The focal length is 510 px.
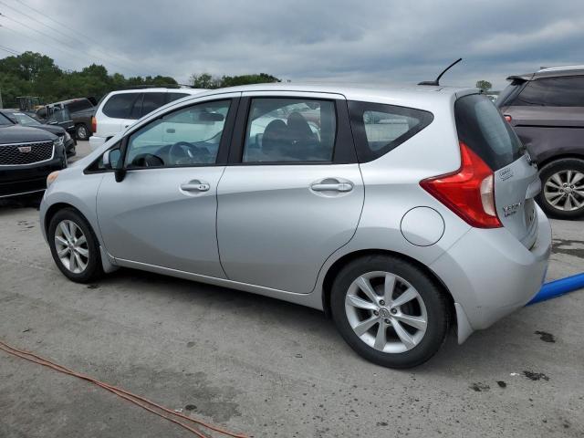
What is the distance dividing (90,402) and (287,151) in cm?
183

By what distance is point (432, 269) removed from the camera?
2715 millimetres

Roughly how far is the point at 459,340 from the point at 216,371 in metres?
1.39

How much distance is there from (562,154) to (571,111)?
0.54m

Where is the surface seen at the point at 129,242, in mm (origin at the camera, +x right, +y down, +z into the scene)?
(-1264, 181, 3986)

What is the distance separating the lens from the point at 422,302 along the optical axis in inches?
110

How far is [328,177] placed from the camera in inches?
118

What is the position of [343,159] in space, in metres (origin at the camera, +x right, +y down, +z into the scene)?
(0.30, -0.35, 3.00)

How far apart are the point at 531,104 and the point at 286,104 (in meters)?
4.49

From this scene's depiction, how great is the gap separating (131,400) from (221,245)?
1144mm

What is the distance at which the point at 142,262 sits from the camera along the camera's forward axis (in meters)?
4.00

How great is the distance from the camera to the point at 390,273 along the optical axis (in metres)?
2.85

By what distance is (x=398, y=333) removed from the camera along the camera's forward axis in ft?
9.61

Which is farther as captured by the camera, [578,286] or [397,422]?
[578,286]

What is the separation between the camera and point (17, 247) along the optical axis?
5680 mm

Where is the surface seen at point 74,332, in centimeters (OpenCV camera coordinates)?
(-150, 78, 354)

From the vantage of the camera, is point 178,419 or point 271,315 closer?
point 178,419

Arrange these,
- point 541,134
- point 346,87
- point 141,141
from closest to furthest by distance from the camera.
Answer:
point 346,87 < point 141,141 < point 541,134

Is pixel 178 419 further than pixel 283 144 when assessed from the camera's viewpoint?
No

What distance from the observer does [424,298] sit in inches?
109

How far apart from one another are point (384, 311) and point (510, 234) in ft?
2.64

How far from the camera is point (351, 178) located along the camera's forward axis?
2.93 meters

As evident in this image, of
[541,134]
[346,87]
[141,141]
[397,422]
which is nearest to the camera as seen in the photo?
[397,422]
